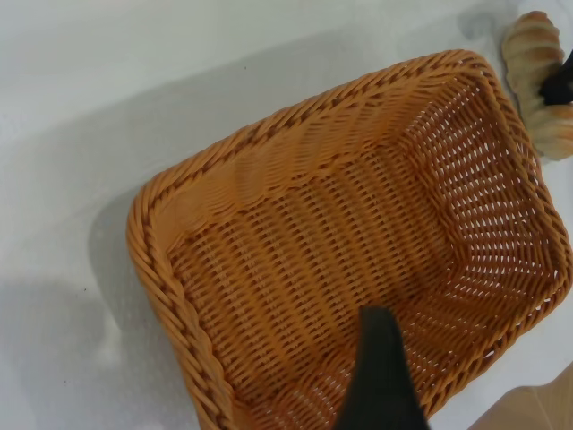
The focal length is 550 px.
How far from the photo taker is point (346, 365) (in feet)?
1.273

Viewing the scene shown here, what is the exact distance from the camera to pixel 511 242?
1.374ft

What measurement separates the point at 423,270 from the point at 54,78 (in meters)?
0.305

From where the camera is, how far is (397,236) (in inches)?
17.26

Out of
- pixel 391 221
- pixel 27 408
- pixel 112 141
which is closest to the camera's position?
pixel 27 408

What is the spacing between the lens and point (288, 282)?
394mm

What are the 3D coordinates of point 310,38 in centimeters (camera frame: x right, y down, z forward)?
(1.4, -15.0, 45.1)

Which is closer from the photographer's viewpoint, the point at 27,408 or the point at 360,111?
the point at 27,408

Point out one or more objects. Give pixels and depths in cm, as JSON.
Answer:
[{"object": "bread", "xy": [537, 81], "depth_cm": 50.5}]

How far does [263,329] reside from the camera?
37.9 centimetres

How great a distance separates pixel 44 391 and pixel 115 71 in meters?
0.212

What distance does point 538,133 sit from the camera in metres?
0.510

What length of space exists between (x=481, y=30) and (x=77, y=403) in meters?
0.477

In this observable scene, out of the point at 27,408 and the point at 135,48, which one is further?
the point at 135,48

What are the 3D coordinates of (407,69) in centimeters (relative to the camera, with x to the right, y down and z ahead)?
(7.8, -10.3, 37.3)

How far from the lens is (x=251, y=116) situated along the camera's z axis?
41.8cm

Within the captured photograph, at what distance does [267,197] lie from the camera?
0.394 metres

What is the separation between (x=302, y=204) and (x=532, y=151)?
170 millimetres
